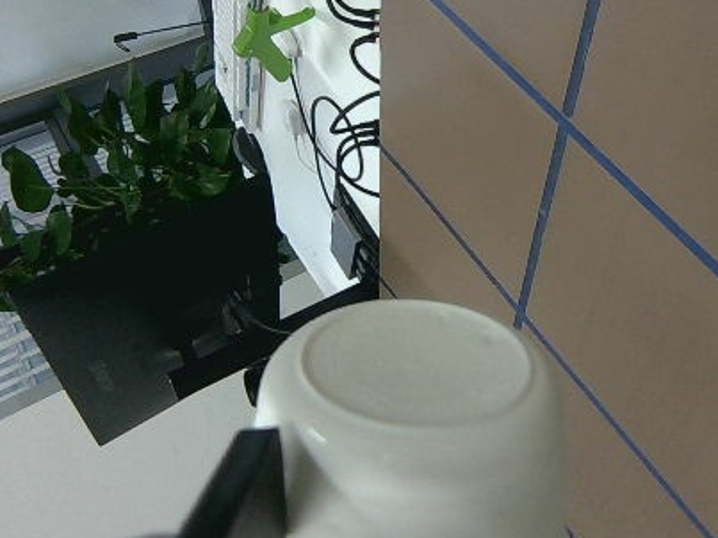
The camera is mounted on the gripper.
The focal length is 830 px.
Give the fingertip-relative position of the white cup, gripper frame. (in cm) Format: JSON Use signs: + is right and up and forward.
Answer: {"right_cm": -2.3, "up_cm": 1.3, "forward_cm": -1.3}
